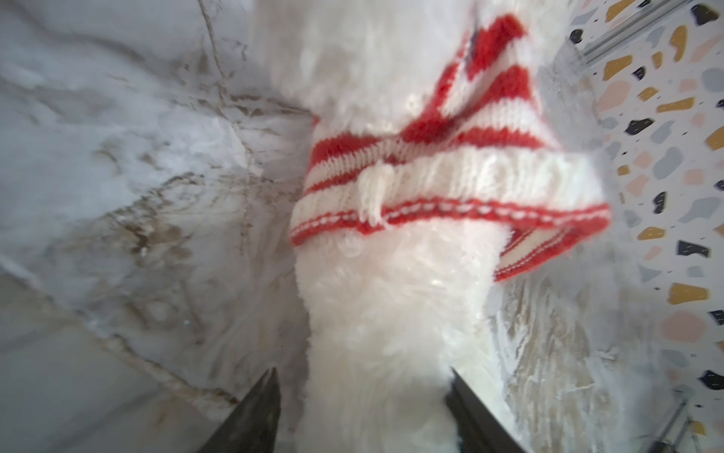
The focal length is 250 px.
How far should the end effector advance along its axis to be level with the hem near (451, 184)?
around 9 millimetres

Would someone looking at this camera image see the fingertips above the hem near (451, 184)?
no

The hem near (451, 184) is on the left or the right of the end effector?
right

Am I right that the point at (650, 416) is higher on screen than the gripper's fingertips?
no

